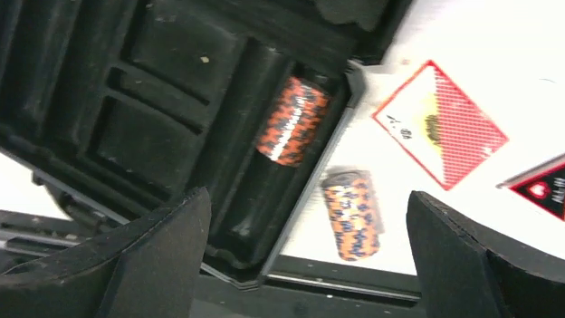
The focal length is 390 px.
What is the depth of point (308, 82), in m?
0.316
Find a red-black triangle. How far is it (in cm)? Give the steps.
Pixel: (545, 187)
Opposite edges: (536, 204), (561, 163)
Size in the image = √((561 - 536)² + (204 - 163)²) = 48 px
Real size ≈ 3.9 cm
Depth = focal length · real size / size in the image = 390 · 3.9 / 48 = 31.7 cm
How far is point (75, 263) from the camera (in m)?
0.077
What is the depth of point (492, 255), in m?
0.083
